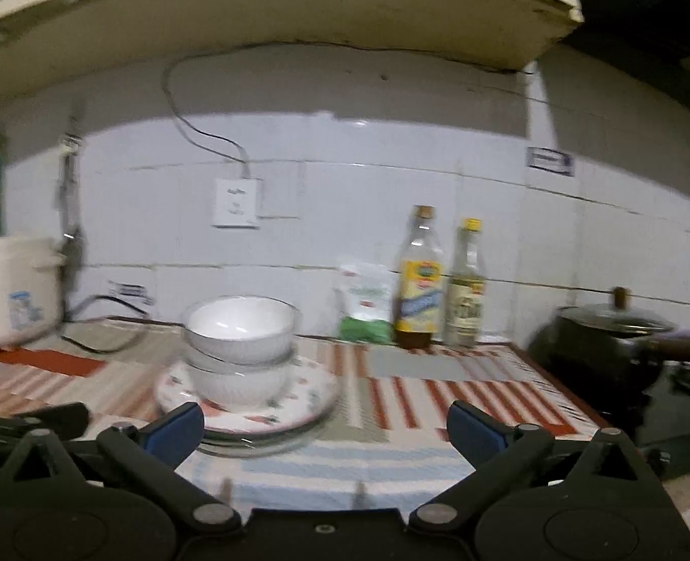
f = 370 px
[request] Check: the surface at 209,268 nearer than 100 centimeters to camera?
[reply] yes
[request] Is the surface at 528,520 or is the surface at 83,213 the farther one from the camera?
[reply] the surface at 83,213
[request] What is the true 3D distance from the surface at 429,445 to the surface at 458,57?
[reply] 71.6 centimeters
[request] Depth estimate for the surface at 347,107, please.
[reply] 68.2 centimeters
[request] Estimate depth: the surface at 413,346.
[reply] 69.0 centimeters
